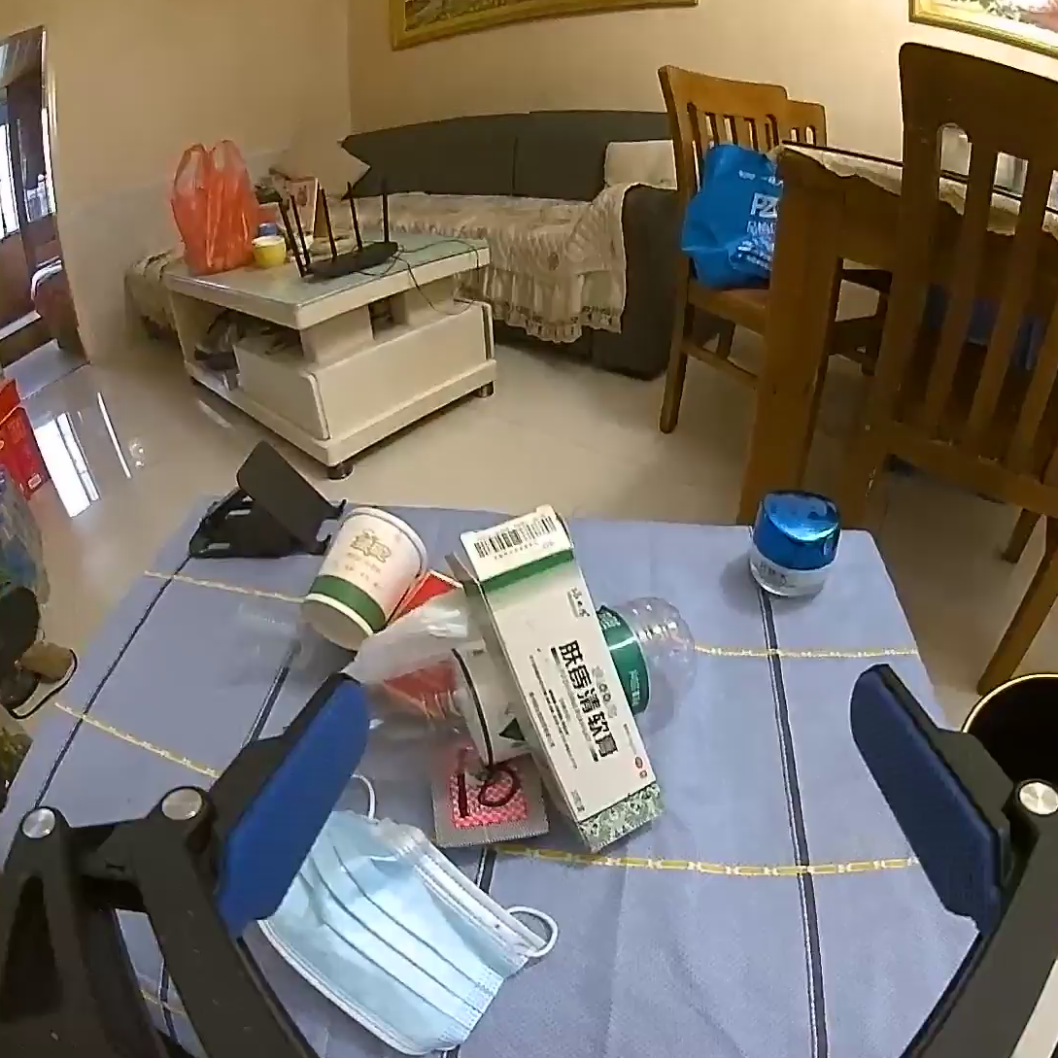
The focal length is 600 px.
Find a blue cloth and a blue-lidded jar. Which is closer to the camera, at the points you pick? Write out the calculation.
Blue cloth: at (749, 959), depth ≈ 21.5 cm
Blue-lidded jar: at (793, 551), depth ≈ 39.6 cm
Compare the depths: 21.5 < 39.6
Closer: blue cloth
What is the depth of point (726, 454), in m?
1.448
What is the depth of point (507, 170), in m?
2.291
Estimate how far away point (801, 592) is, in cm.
41.4
